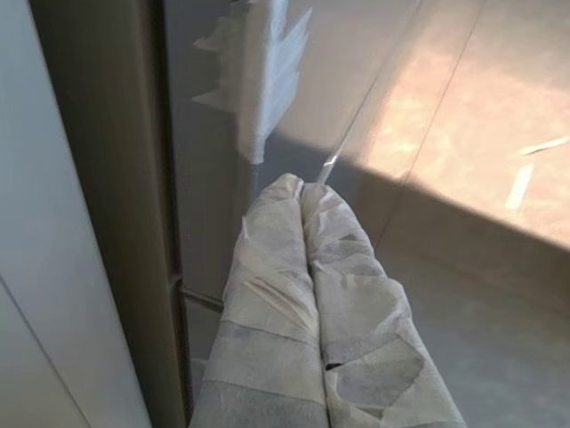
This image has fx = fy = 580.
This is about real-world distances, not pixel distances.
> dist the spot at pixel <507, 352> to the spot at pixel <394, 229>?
Around 0.38 meters.
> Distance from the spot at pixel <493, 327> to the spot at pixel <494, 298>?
Around 0.07 meters.
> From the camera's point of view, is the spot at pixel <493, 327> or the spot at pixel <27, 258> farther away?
The spot at pixel <493, 327>.
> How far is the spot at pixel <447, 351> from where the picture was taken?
Around 1.29 meters.
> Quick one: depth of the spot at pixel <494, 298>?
Around 1.38 meters.
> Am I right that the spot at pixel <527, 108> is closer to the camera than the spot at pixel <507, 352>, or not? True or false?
False.
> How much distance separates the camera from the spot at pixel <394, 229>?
Around 1.46 meters.
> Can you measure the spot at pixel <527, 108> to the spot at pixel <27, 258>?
Around 1.70 meters.
